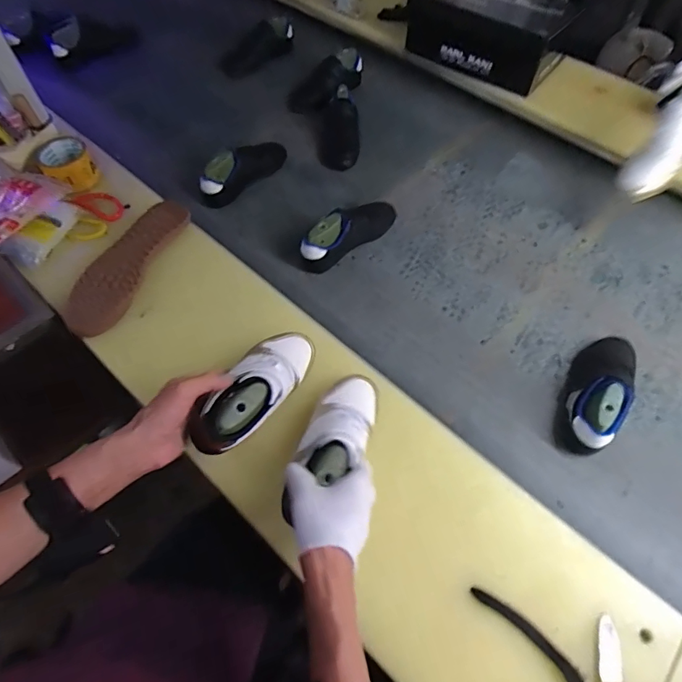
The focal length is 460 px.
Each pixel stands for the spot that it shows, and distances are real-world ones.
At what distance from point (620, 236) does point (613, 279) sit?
11.2 centimetres

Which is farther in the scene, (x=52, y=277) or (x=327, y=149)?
(x=327, y=149)

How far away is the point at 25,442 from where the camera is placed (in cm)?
79.8

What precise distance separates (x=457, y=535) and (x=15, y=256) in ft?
2.513

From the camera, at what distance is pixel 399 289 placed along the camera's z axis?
0.829 m

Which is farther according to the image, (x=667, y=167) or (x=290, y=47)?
(x=290, y=47)

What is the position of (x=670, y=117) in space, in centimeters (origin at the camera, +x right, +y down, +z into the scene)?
(52.9, -36.0, 73.3)

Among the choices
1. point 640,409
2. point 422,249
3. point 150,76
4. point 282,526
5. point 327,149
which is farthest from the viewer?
point 150,76

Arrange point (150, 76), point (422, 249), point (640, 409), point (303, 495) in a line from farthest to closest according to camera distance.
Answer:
point (150, 76) > point (422, 249) > point (640, 409) > point (303, 495)

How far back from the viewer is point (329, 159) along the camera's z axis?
1013 millimetres

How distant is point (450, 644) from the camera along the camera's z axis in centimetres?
49.8

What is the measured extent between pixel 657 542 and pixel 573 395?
21.5 cm

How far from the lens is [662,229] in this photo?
903 mm

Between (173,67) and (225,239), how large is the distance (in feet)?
2.067

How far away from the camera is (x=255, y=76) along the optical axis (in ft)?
3.894

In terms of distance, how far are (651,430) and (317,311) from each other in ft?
1.821

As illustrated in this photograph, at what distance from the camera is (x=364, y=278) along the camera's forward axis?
0.843 m

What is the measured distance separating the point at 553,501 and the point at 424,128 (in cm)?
87.4

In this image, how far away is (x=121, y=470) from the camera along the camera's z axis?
0.461 metres

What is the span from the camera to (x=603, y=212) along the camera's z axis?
925 mm

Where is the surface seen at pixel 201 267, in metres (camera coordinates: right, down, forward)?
(-0.229, -0.120, 0.752)

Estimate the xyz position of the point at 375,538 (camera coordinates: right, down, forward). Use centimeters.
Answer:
(4.1, 23.8, 54.9)

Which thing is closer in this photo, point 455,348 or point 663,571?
point 663,571
